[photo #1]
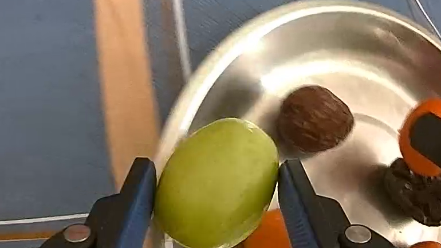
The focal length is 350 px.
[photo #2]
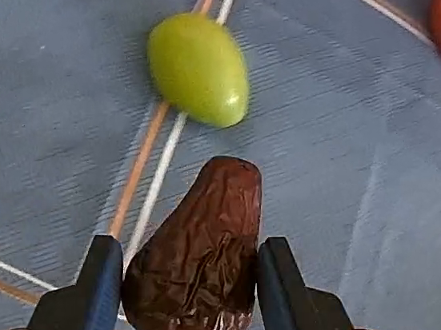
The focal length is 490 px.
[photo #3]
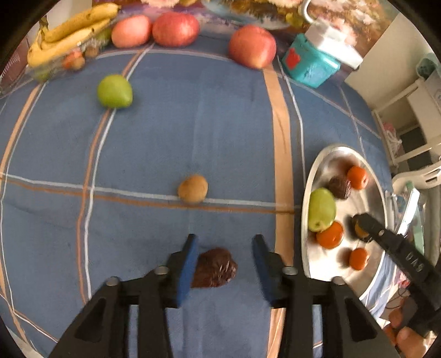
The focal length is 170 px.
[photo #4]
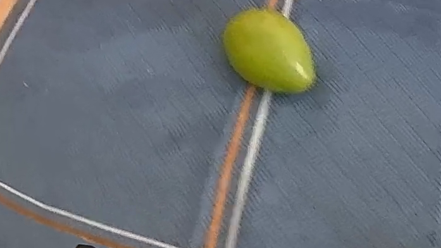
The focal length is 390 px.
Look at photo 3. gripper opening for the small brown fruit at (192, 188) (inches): 1
